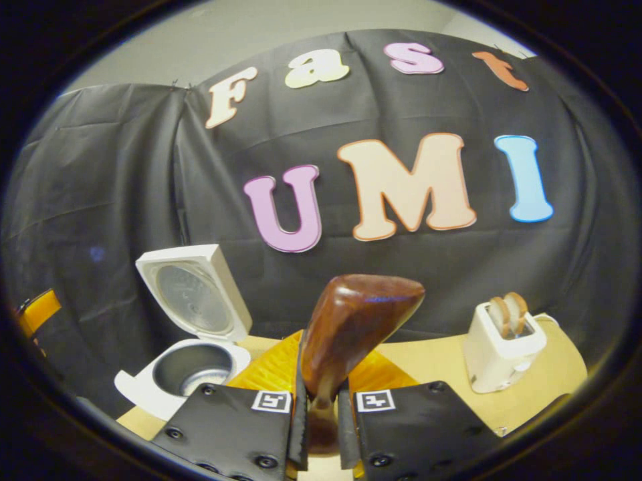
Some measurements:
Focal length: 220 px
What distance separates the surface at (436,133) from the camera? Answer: Around 0.493 metres.
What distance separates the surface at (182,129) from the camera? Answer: Around 0.711 metres.
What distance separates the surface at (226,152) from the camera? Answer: Around 0.706 metres.
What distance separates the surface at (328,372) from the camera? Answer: Around 0.067 metres.
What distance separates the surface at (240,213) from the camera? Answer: Around 0.738 metres.
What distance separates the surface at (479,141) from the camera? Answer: Around 0.456 metres.
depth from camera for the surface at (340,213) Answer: Around 0.626 metres.
